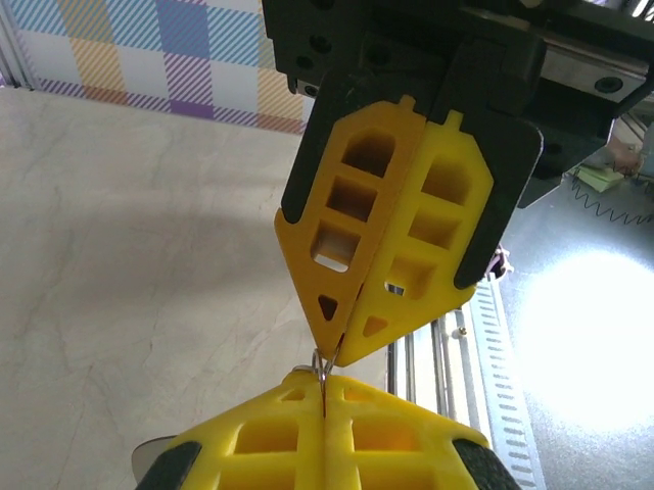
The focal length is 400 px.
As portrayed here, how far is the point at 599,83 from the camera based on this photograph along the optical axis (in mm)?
104

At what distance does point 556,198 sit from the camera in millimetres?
661

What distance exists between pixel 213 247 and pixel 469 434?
46.1 cm

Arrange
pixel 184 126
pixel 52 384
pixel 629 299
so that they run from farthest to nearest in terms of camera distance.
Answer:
pixel 184 126 > pixel 629 299 > pixel 52 384

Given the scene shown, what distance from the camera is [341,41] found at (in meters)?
0.106

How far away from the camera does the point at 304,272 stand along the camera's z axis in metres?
0.097

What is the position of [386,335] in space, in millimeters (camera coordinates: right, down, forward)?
(16, 22, 98)

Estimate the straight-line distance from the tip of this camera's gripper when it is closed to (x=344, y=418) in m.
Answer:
0.022

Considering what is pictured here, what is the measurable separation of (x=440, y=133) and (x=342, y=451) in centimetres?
6.8

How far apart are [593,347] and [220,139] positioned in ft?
1.992

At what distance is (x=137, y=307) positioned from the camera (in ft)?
1.390

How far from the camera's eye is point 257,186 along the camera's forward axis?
59.4 centimetres

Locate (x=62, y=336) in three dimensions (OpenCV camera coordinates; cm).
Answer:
(-25.4, 8.9, 39.1)

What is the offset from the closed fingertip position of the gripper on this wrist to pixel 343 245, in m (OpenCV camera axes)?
(0.005, -0.035, 0.007)

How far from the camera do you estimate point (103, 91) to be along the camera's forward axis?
79.1 cm

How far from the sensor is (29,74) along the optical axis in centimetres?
77.2

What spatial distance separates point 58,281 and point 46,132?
13.11 inches

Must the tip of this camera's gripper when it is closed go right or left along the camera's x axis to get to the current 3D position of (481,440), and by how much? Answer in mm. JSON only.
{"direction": "right", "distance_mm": 25}

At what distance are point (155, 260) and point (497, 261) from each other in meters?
0.435

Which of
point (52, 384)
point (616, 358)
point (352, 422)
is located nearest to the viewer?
point (352, 422)

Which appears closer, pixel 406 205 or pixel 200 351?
pixel 406 205

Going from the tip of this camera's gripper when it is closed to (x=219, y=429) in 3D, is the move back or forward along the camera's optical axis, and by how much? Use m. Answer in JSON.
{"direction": "back", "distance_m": 0.025}

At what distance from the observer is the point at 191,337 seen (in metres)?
0.406

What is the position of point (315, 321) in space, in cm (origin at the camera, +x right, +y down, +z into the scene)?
(-0.1, 1.8, 9.8)

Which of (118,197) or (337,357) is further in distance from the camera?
(118,197)

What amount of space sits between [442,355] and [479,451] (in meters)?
0.388

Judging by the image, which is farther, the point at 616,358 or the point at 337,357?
the point at 616,358
